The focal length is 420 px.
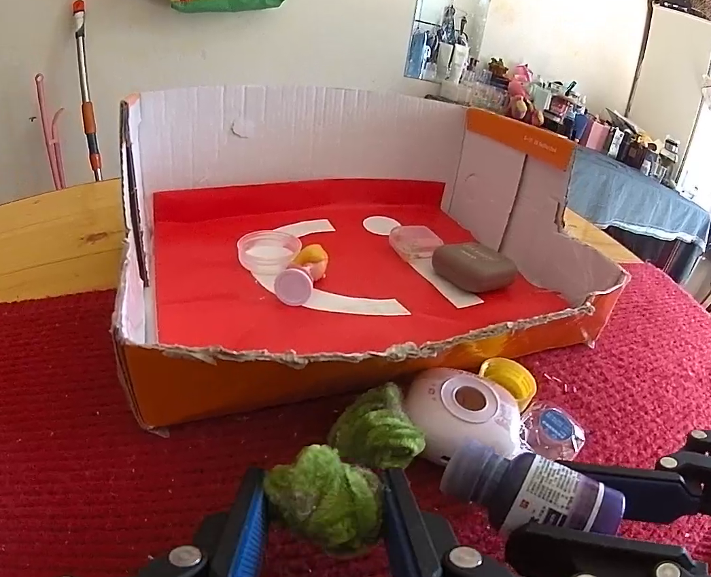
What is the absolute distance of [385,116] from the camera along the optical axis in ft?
1.098

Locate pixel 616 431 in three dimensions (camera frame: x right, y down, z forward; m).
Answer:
(0.147, 0.070, 0.188)

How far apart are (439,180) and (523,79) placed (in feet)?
4.367

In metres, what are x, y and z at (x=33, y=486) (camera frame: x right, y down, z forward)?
(-0.126, 0.070, 0.112)

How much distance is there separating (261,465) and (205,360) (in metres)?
0.050

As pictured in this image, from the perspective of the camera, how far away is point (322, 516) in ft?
0.305

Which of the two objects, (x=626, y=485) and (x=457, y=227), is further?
(x=457, y=227)

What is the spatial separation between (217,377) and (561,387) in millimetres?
183

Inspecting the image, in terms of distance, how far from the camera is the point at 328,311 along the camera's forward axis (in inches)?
8.87

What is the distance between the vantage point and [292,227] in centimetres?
31.9

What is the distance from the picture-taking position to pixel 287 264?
262mm

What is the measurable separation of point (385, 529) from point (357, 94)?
316 millimetres

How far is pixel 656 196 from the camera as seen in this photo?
3.746 ft

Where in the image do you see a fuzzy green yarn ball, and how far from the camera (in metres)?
[326, 501], 0.095 metres

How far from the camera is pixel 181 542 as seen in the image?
0.364 feet

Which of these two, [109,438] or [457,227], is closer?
[109,438]

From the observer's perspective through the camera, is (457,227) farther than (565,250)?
Yes

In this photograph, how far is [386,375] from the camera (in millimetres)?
164
